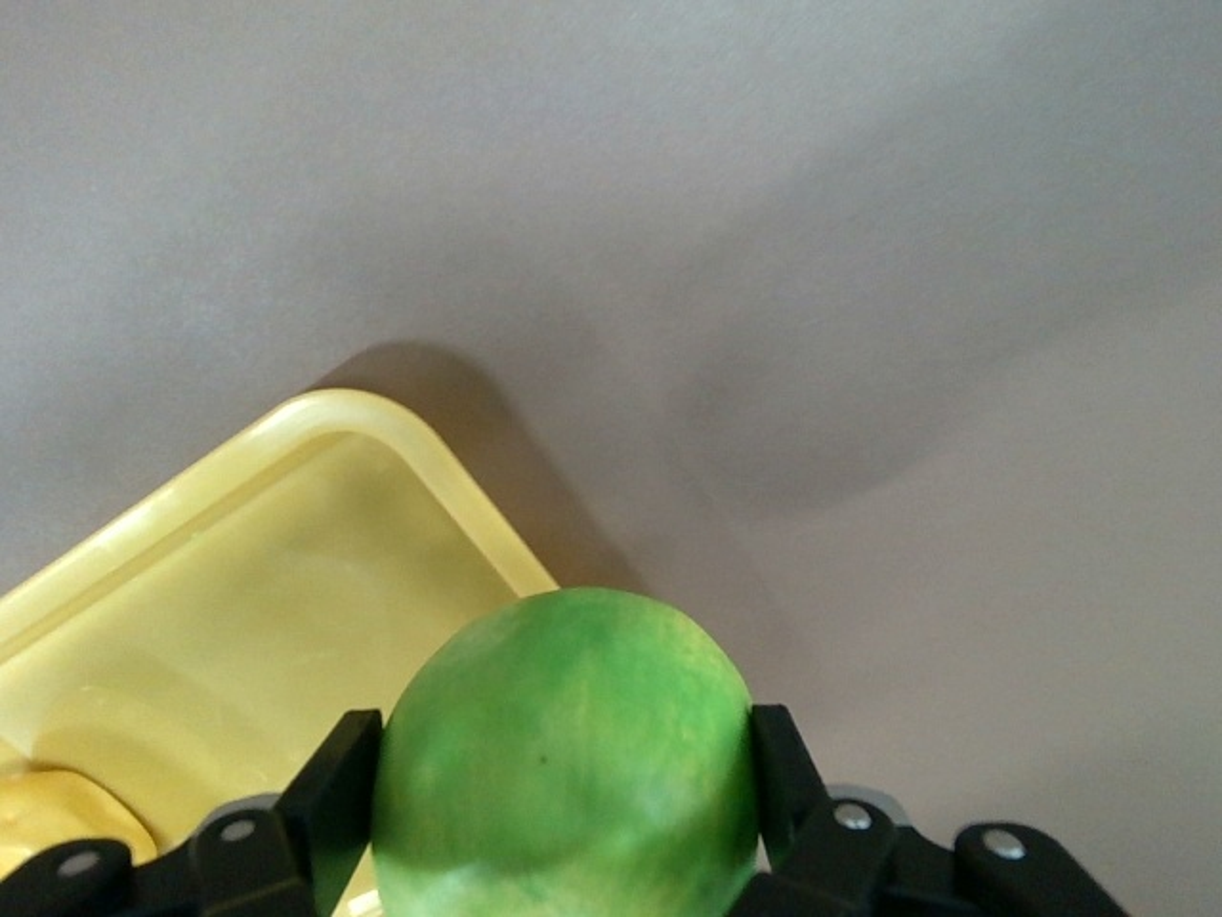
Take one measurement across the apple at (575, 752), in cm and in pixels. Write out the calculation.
True size ≈ 7.0 cm
Edges: (380, 752), (751, 752)
Apparent size = 751 - 380 = 371 px
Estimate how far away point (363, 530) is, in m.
0.28
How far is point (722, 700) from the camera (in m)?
0.15
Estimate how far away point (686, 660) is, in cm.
15.0
